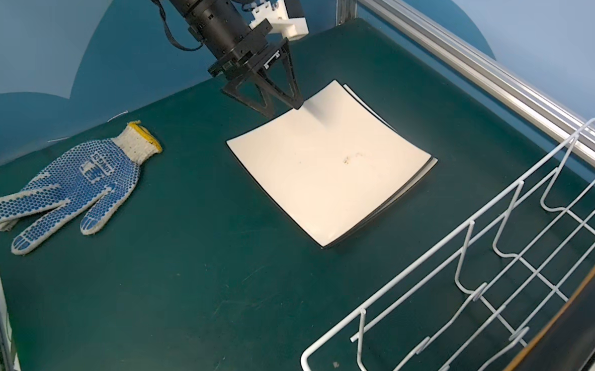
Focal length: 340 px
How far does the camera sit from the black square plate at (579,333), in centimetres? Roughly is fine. Somewhere near 17 cm.
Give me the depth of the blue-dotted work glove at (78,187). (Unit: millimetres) Maybe 513 mm.
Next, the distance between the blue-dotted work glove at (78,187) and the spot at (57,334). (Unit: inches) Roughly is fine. Somewhere around 7 in.
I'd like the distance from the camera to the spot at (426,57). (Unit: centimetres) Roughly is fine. It's roughly 62 cm from the lens.
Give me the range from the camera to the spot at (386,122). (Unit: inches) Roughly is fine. Maybe 22 in.
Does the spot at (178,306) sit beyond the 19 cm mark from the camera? yes
